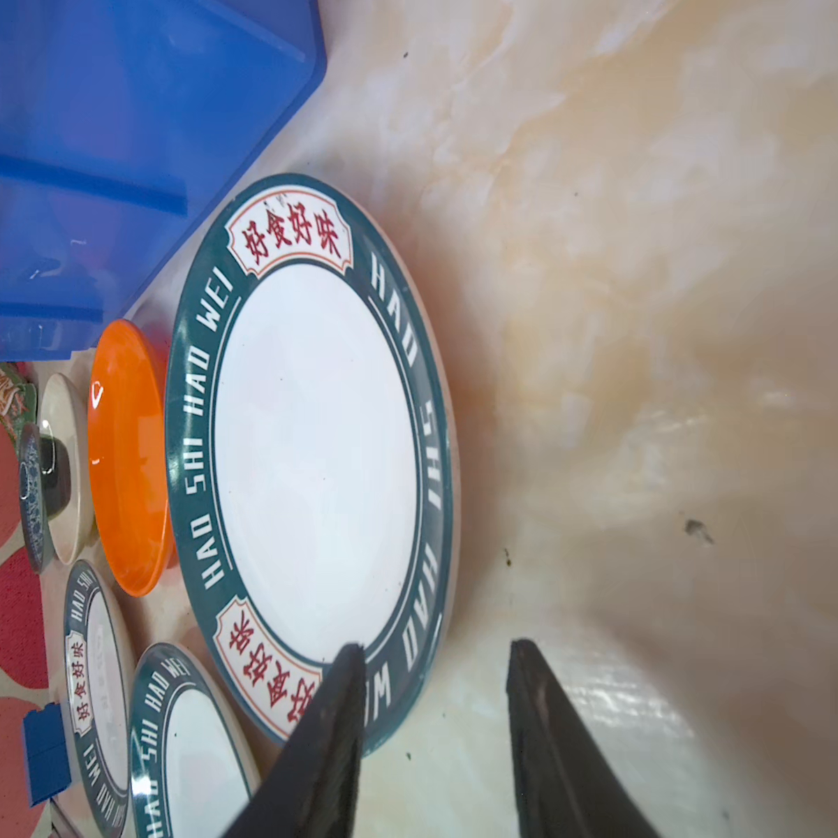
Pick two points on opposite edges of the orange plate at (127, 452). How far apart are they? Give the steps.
True size ~ 14.9 cm
Edge pixels: (122, 319), (136, 596)
Apparent size = sqrt((136 - 122)**2 + (596 - 319)**2) = 277 px
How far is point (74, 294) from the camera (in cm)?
27.6
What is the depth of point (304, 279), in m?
0.161
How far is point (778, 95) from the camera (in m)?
0.079
